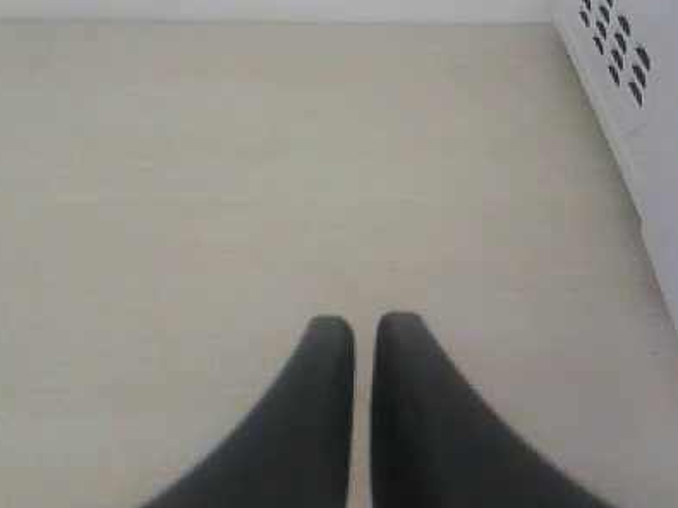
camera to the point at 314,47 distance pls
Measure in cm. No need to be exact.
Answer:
roughly 62cm
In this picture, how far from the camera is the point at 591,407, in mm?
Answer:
roughly 350mm
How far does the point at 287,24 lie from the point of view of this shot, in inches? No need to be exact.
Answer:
roughly 26in
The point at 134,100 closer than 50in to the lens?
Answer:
yes
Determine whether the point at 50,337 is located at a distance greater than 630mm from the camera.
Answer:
no
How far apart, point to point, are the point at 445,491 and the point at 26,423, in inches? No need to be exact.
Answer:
roughly 12in
